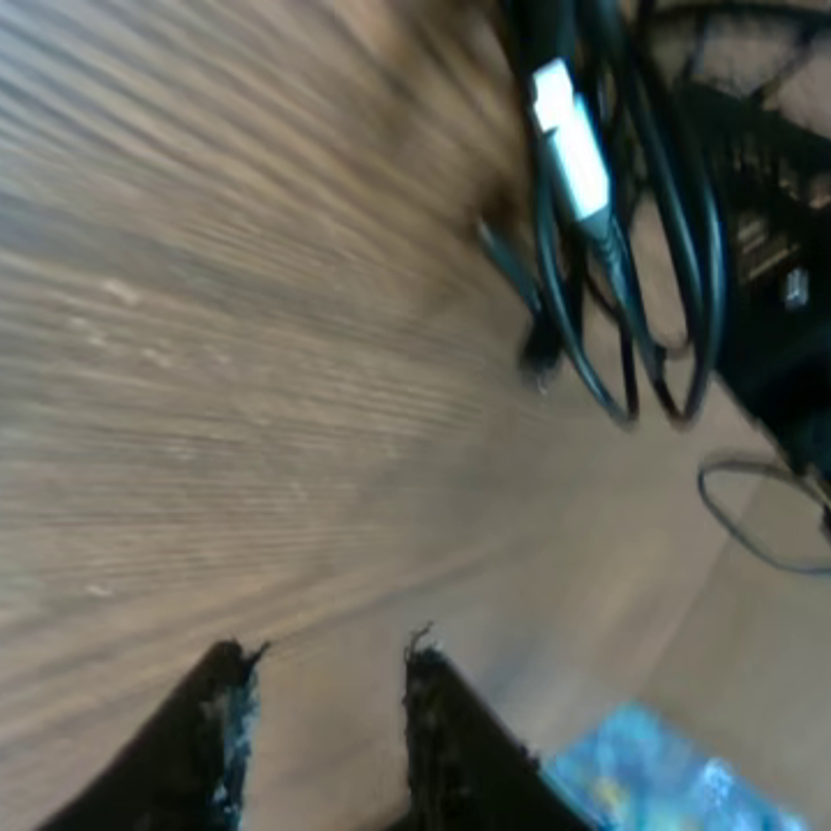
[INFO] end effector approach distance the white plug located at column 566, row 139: 5.4 inches
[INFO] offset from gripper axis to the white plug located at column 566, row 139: right by 2.4 inches, then up by 2.0 inches
